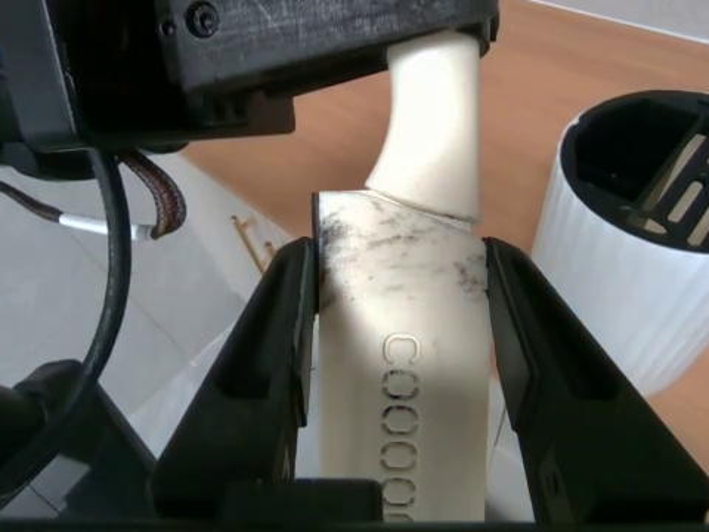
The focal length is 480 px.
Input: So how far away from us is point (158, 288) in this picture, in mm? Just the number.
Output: 1177
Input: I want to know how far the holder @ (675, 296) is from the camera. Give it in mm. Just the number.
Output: 282
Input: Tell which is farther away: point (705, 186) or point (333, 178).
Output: point (333, 178)
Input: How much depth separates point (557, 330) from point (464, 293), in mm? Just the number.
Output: 30
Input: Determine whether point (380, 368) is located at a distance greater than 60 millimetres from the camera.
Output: yes
